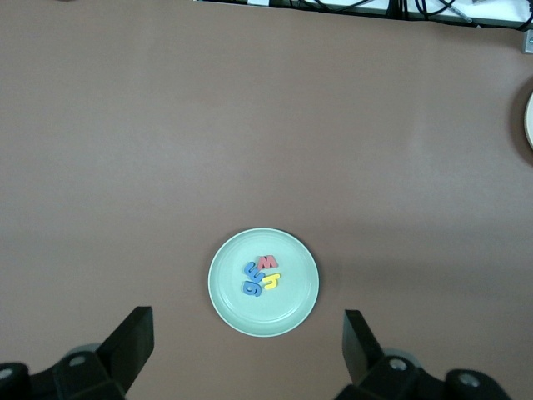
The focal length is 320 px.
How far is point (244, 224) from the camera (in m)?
0.602
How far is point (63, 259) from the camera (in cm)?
60.7
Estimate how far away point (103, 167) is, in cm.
59.9
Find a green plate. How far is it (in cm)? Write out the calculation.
Position in the image: (272, 312)
Edge pixels: (208, 282), (318, 282)
Apparent size = 318 - 208 = 110 px
Real size: about 19.9 cm
Distance = focal length * real size / apparent size = 320 * 19.9 / 110 = 57.9 cm
